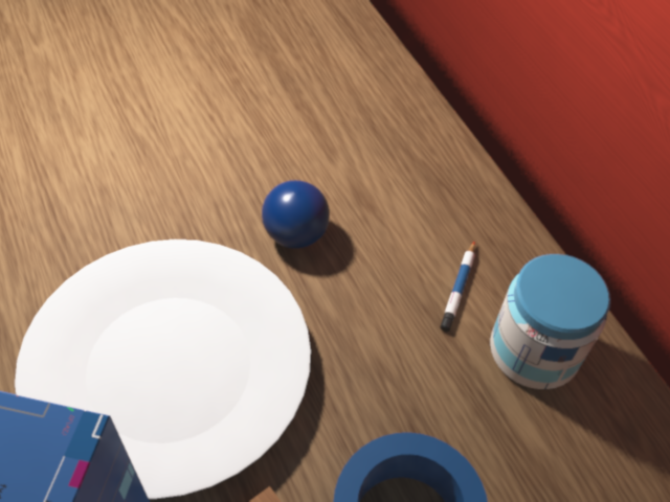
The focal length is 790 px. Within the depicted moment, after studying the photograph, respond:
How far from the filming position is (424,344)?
68.7 centimetres

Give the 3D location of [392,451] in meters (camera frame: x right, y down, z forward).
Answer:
(0.042, 0.146, 0.579)

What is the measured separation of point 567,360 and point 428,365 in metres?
0.118

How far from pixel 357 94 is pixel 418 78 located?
0.243 feet

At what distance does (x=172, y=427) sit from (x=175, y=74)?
1.361 feet

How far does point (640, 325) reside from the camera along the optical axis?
1.095 m

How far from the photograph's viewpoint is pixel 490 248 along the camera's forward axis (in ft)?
2.463

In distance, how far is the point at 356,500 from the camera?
557mm

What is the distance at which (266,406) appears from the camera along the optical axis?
2.080 feet

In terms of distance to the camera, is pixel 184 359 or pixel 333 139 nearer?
pixel 184 359

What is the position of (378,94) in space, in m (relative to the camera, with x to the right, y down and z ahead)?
(0.048, -0.171, 0.868)

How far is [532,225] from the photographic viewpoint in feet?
2.522

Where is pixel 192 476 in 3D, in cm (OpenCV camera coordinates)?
(-10.6, 16.8, 59.3)

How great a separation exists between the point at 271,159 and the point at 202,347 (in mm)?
225

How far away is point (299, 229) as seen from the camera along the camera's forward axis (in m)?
0.699

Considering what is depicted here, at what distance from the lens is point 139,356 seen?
66.6cm

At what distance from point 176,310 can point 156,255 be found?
0.054 meters

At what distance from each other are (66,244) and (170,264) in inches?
4.16

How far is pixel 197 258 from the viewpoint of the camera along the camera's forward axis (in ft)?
2.329
